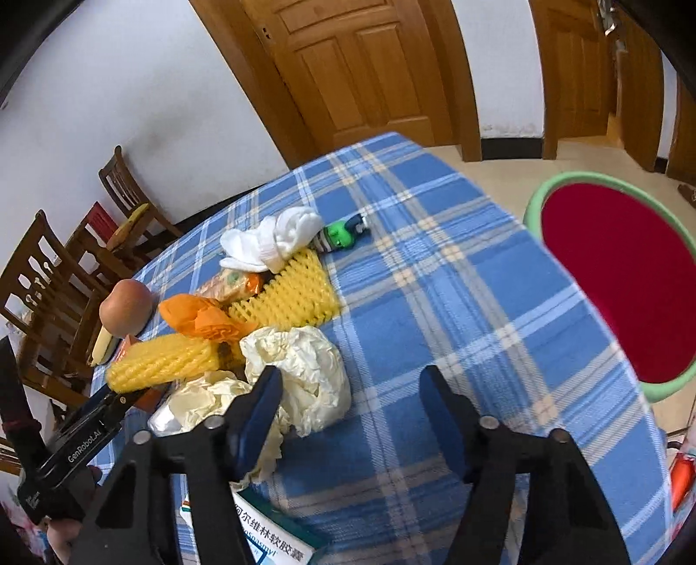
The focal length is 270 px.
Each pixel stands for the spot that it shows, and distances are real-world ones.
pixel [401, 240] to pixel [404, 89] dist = 131.3 cm
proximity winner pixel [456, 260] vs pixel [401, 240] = pixel [456, 260]
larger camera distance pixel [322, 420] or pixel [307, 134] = pixel [307, 134]
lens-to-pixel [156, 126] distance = 96.0 cm
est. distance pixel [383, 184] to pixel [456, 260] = 12.2 cm
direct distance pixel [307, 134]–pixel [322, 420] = 153.3 cm
